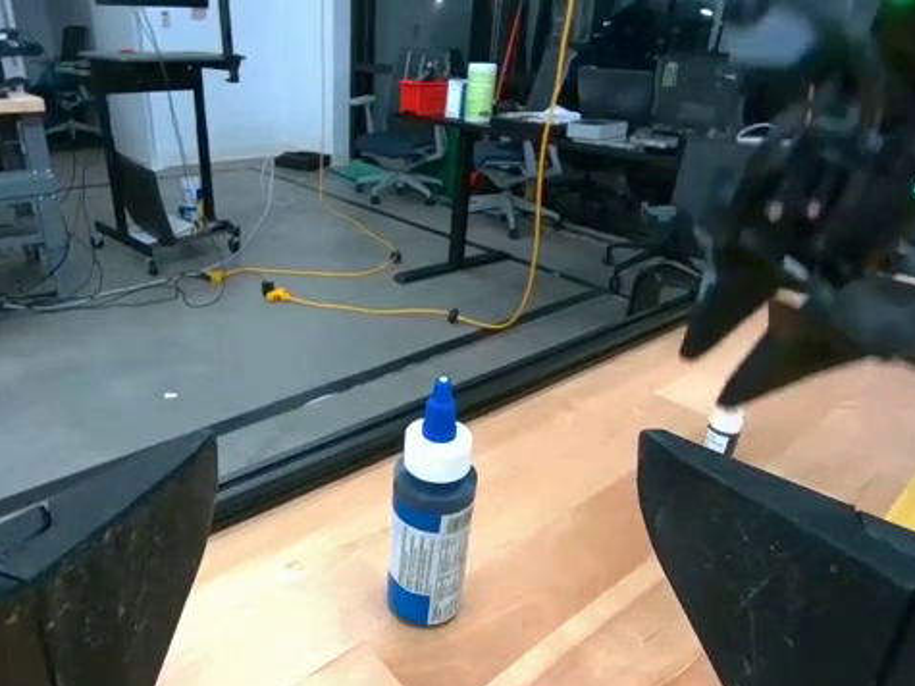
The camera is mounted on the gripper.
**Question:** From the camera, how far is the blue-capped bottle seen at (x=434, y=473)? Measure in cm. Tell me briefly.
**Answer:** The blue-capped bottle seen at (x=434, y=473) has a depth from the camera of 24.4 cm.

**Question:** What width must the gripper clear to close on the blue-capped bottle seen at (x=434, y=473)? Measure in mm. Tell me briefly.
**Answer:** The real width of the blue-capped bottle seen at (x=434, y=473) is roughly 32 mm.

